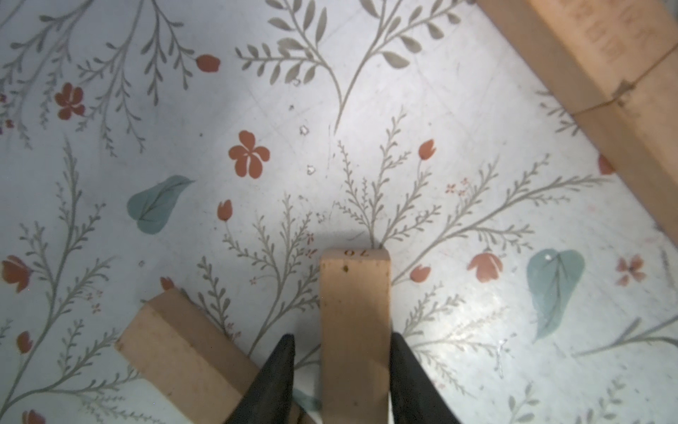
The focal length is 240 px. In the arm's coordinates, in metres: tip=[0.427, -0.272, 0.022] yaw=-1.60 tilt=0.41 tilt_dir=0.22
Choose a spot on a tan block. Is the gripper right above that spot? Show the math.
Tan block: at (354, 293)
Going straight down, the gripper lands at: (339, 345)
Gap right in the picture ≈ 0.007 m
Gap up in the picture ≈ 0.025 m
Picture right, in the arm's axes = (cos(yaw), sin(yaw)) = (cos(-1.60), sin(-1.60)) = (-0.029, -1.000)
Picture up, in the arm's axes = (-sin(yaw), cos(yaw)) = (1.000, -0.029)
Move = gap right * picture right + gap up * picture up = 0.007 * (-0.029, -1.000) + 0.025 * (1.000, -0.029) = (0.025, -0.008) m
Goal = tip + move = (0.427, -0.272) + (0.025, -0.008) = (0.452, -0.280) m
Length of the move = sqrt(0.025^2 + (-0.008)^2) = 0.026 m
Lined up (within 0.02 m)? 0.026 >= 0.02, so no
